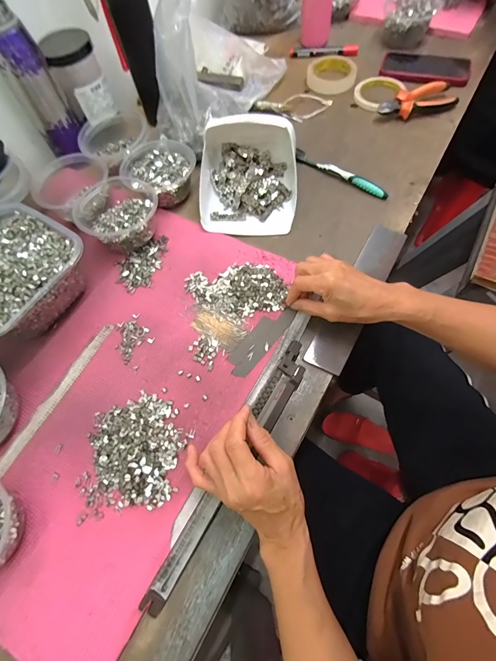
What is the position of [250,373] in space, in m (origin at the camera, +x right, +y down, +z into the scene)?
(0.003, 0.054, 0.402)

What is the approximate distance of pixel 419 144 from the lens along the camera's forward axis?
1.863 ft

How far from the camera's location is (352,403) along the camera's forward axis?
1034 mm

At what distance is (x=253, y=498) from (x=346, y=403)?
823 millimetres

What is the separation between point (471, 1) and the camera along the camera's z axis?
0.729 metres

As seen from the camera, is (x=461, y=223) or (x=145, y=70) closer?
(x=145, y=70)

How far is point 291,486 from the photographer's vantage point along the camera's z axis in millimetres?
311

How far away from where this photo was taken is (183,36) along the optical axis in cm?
46.8

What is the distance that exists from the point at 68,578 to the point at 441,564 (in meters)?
0.354

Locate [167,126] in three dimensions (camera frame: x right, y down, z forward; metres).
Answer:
(-0.140, -0.359, 0.563)

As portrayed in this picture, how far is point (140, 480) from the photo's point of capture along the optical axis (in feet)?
1.157

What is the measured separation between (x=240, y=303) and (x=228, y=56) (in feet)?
1.946

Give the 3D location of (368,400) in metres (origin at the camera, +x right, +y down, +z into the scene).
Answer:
(0.382, 0.223, 1.016)

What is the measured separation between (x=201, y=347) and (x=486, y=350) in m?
0.328

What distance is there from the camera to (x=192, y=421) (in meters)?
0.382

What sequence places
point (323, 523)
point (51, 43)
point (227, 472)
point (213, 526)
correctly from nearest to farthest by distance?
point (227, 472) → point (213, 526) → point (323, 523) → point (51, 43)

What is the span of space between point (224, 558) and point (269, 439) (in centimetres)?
13.5

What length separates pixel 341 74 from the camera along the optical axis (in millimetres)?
658

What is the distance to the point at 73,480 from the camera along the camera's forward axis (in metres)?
0.363

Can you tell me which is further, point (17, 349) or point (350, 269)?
point (17, 349)

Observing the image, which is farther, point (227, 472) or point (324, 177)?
point (324, 177)

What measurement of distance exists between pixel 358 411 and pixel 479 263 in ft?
2.125

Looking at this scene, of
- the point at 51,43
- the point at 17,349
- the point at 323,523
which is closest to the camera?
the point at 17,349
